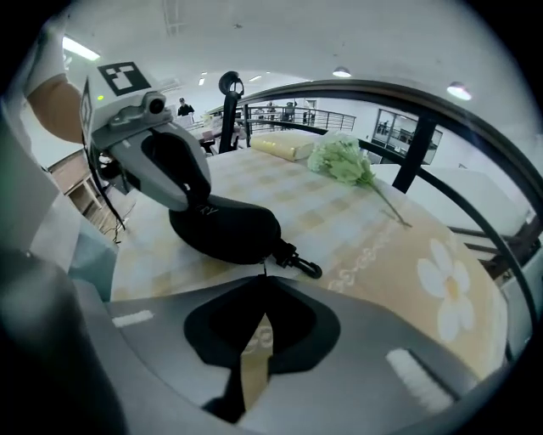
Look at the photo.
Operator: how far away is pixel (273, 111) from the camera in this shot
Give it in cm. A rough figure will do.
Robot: 362 cm
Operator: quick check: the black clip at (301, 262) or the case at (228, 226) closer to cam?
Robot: The case
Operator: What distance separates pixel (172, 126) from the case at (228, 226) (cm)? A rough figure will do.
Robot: 15 cm
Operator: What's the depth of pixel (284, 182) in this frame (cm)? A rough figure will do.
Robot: 27 cm
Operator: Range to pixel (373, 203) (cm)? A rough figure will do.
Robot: 21 cm
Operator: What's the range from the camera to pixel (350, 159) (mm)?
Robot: 238 mm
